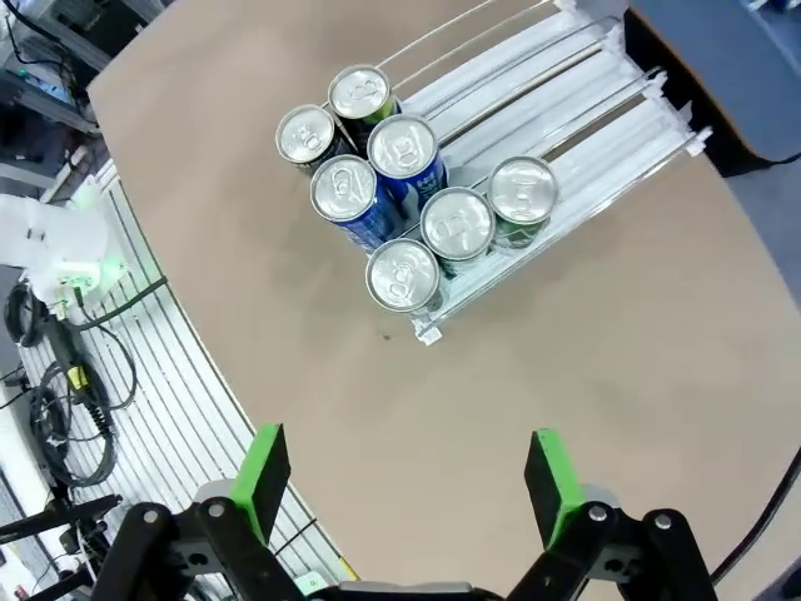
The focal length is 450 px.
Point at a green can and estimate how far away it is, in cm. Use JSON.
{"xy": [523, 187], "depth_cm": 30.2}
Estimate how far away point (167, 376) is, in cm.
65.0
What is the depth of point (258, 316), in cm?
48.5
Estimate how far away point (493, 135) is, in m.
0.44
